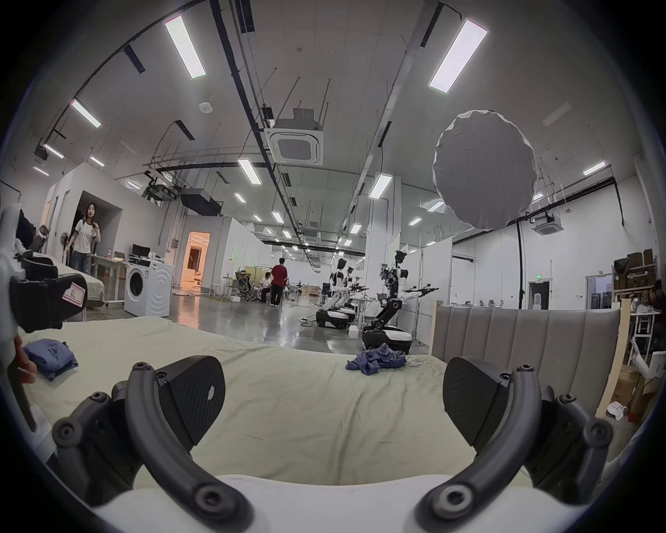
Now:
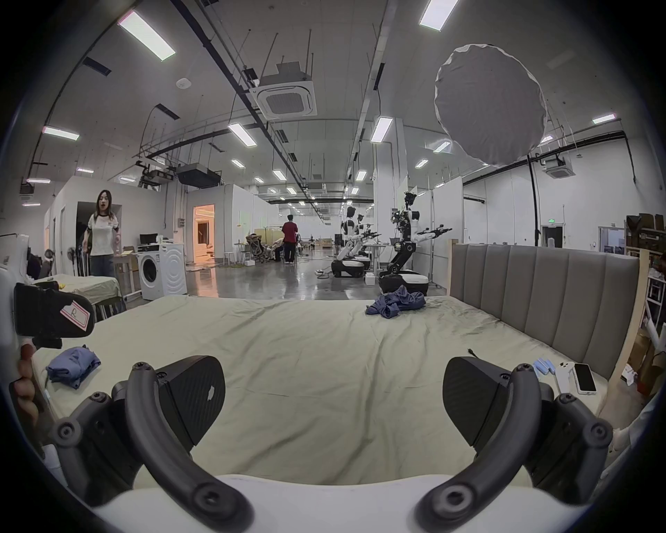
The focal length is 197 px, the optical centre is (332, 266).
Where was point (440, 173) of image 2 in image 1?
[432, 232]
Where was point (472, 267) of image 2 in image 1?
[455, 327]
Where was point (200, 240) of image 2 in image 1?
[190, 266]
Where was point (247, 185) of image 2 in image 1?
[245, 221]
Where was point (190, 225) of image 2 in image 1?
[183, 249]
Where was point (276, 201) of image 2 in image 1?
[271, 242]
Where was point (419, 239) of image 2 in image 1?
[406, 297]
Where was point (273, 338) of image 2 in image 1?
[253, 382]
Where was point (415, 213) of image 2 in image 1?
[404, 272]
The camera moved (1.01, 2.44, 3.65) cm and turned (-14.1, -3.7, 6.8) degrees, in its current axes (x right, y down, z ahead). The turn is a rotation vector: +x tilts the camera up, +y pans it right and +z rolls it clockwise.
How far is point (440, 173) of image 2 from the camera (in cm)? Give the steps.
In image 1: (432, 232)
Lens distortion: too large to triangulate
Depth by eye ≈ 788.3 cm
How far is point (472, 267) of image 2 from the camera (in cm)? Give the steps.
In image 1: (455, 327)
Lens distortion: too large to triangulate
Depth by eye ≈ 92.1 cm
